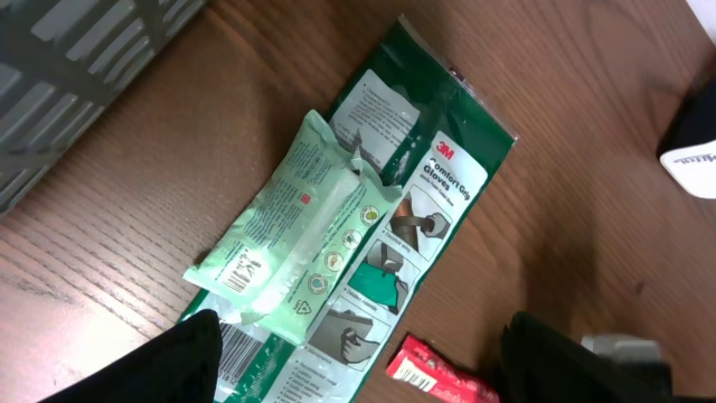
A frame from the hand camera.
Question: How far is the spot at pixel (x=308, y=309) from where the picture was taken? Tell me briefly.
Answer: The range from the camera to the spot at pixel (x=308, y=309) is 0.231 m.

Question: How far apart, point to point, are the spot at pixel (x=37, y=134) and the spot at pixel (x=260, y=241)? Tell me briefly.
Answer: The spot at pixel (x=37, y=134) and the spot at pixel (x=260, y=241) are 0.112 m apart.

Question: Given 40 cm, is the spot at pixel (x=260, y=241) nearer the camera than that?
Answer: Yes

